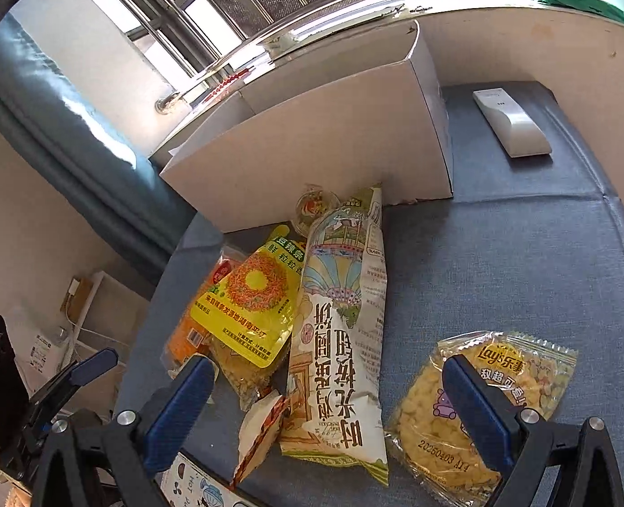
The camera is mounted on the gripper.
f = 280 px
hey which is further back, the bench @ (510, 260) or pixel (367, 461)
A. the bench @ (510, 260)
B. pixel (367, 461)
A.
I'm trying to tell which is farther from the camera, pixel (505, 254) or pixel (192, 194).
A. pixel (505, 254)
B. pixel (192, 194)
B.
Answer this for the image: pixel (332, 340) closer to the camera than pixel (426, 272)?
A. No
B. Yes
B.
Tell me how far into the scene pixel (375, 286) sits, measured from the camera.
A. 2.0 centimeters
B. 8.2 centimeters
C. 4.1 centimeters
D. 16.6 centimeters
D.
